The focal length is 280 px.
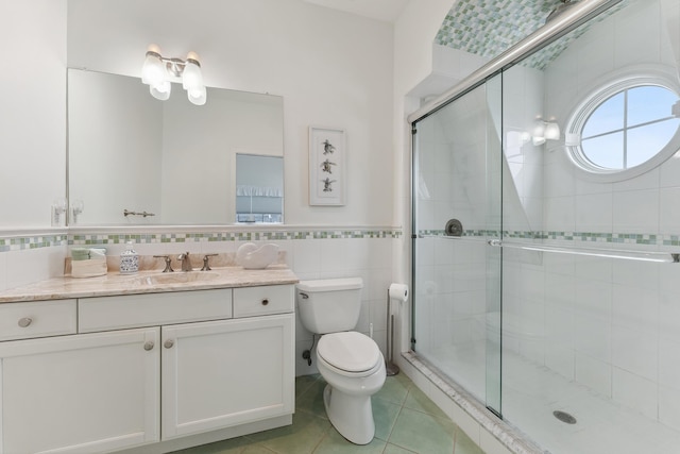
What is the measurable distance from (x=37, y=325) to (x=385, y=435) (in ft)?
5.42

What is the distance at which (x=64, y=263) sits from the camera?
1.57 m

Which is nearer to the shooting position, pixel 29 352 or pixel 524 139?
pixel 29 352

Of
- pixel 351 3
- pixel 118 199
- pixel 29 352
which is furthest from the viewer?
pixel 351 3

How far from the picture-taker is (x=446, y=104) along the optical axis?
6.29ft

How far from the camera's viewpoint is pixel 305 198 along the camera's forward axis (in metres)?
2.07

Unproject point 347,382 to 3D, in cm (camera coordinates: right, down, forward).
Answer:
(4, 77, 141)

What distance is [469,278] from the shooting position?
1.98 metres

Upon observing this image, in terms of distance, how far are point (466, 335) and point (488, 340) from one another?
21 centimetres

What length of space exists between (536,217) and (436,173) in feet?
2.44

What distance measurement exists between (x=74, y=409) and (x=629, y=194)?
295 centimetres

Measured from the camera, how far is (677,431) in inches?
55.5

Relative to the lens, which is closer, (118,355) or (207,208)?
(118,355)

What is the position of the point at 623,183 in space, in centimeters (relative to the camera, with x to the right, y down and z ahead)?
(165, -25, 164)

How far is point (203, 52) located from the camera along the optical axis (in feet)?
6.05

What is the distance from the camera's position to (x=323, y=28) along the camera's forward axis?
6.89 feet

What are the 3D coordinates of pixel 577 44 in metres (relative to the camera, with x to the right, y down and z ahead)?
(1.46, -1.13, 1.74)

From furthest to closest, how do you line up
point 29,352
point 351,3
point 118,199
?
point 351,3 → point 118,199 → point 29,352

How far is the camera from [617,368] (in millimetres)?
1646

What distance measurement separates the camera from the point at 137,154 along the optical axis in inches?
68.7

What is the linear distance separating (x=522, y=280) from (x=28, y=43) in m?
2.99

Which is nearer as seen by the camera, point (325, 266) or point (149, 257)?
point (149, 257)

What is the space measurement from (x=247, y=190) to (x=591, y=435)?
230 centimetres
